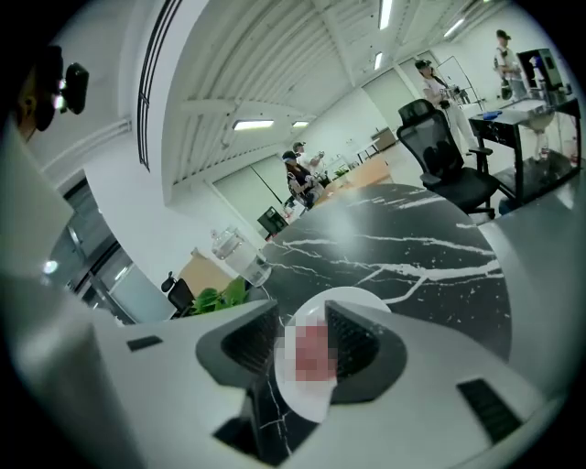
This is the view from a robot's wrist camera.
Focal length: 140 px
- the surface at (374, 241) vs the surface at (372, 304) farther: The surface at (374, 241).
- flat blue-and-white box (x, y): Not found.
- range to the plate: 0.5 feet.
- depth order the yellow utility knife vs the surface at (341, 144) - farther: No yellow utility knife visible.
